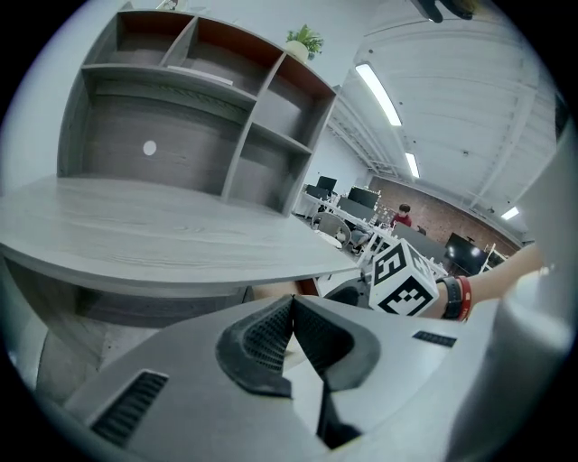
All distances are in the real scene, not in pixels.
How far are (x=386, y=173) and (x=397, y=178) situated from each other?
430 millimetres

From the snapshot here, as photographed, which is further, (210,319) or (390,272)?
(390,272)

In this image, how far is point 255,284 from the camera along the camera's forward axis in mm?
177

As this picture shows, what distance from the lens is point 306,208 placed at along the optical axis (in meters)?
4.015

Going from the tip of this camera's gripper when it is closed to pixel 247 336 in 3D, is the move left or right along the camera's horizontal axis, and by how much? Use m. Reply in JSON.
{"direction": "left", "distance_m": 0.028}

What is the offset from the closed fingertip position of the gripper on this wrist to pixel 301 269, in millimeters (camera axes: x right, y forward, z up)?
(14, 127, -17)

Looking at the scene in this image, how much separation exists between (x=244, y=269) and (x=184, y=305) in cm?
51.4

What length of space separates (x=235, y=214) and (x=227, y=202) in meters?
0.100

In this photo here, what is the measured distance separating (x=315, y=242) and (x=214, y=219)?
28.1cm

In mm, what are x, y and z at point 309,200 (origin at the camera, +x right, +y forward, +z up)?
(603, 3913, 863)

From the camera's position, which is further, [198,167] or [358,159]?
[358,159]

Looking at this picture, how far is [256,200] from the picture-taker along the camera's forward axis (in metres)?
0.570

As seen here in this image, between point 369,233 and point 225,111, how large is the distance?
9.964 ft

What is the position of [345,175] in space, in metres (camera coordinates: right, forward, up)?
(1.864, 4.111, 1.801)

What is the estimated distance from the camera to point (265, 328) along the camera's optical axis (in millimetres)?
68

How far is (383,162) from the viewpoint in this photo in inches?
136.12

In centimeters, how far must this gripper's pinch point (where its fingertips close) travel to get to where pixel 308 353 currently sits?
4.8

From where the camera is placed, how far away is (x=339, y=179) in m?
4.077

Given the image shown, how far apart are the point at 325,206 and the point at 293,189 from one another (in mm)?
2729

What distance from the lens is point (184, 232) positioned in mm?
198

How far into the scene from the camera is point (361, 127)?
2419mm

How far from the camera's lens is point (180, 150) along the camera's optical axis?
1.147 feet

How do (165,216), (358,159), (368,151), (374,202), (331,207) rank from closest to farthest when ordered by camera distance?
(165,216) < (374,202) < (331,207) < (368,151) < (358,159)

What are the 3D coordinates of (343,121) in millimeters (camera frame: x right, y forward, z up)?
(1349, 2685, 2683)

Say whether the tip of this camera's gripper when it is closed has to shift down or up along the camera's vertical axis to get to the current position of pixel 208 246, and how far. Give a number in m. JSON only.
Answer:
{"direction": "up", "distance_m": 0.027}

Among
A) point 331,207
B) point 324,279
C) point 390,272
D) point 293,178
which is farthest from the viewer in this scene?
point 331,207

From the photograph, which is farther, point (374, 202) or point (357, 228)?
point (357, 228)
